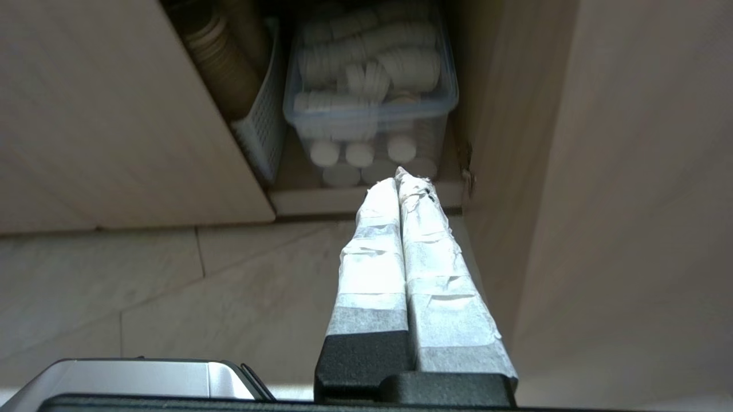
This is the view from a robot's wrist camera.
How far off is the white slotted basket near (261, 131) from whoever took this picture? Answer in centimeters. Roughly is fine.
73 cm.

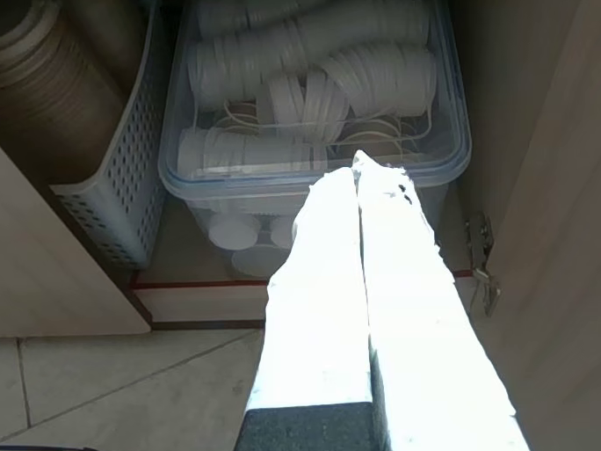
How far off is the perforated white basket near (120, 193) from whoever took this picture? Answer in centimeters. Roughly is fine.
64 cm.

